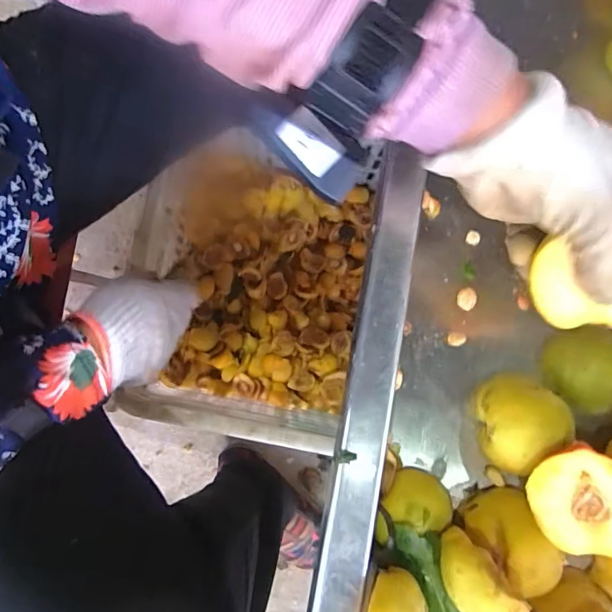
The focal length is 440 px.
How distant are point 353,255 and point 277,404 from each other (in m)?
0.265

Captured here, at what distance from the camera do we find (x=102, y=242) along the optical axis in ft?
2.479

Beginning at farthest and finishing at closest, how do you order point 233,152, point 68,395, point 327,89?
1. point 233,152
2. point 68,395
3. point 327,89

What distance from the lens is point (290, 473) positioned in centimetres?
73.2

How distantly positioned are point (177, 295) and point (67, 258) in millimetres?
177

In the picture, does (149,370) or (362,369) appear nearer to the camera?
(362,369)

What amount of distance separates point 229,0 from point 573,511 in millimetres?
335

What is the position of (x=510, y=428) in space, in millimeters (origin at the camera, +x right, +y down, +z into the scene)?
(131, 80, 313)

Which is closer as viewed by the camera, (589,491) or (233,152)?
(589,491)

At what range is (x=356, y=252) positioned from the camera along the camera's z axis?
27.81 inches

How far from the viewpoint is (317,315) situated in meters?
0.657

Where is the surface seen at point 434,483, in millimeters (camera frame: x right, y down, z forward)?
(83, 118, 316)

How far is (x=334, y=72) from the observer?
0.692 ft

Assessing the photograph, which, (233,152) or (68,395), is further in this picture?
(233,152)

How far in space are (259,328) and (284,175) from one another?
9.04 inches

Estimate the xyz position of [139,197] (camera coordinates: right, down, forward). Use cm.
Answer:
(-30.6, -19.8, 76.7)

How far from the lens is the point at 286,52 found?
204mm

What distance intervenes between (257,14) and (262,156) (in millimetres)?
465

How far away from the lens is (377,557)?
12.10 inches

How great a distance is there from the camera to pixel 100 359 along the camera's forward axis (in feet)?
1.025

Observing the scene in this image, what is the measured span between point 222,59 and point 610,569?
15.17 inches

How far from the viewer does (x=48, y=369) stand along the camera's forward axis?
29.0 cm

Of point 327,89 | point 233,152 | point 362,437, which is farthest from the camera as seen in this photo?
point 233,152
